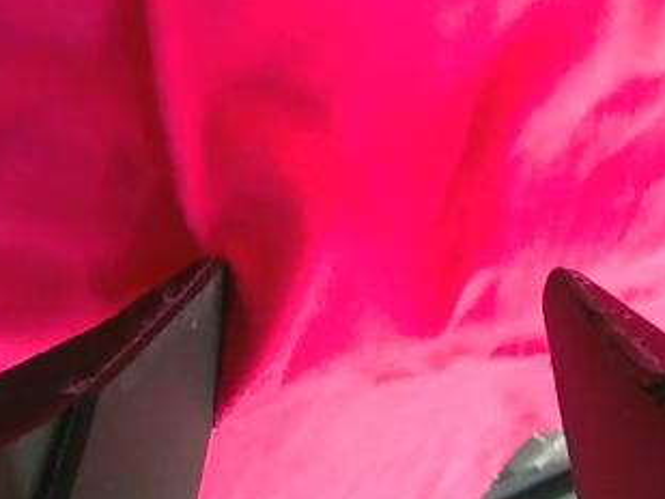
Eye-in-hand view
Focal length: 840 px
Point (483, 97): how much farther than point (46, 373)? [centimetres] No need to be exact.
by 7 centimeters

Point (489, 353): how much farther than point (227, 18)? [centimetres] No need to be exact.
by 12 centimeters

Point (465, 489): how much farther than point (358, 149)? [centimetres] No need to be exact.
by 18 centimeters

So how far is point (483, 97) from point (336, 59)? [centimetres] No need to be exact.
I get 4 centimeters.

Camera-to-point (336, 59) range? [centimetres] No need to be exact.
Somewhere near 14 centimeters.

